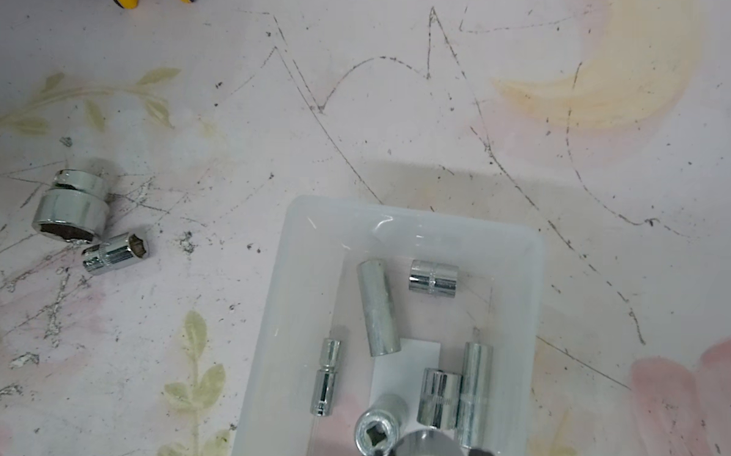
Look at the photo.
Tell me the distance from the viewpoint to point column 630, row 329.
Maybe 8.2 inches.
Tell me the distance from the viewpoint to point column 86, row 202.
Maybe 10.2 inches.
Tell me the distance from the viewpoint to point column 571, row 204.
Maybe 9.1 inches.
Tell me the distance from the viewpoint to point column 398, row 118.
Maybe 10.4 inches.
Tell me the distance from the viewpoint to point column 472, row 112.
Maybe 10.1 inches.
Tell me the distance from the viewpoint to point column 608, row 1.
Maybe 10.2 inches.
